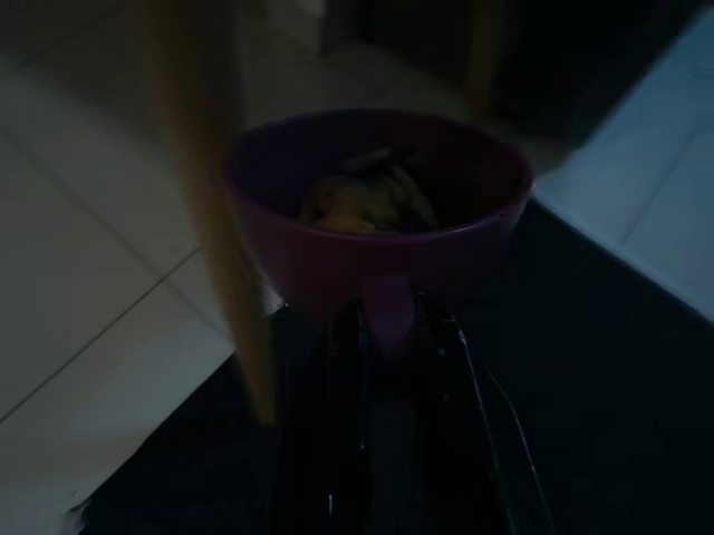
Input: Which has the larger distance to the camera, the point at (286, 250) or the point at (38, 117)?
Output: the point at (38, 117)
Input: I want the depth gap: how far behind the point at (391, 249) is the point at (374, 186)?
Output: 5.6 centimeters
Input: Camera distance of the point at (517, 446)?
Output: 6.7 centimeters
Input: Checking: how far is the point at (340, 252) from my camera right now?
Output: 10.4 centimeters
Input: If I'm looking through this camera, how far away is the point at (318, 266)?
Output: 11.1 centimeters
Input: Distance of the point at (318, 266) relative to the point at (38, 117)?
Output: 106.9 centimeters
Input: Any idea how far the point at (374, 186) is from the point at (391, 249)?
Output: 6.1 centimeters
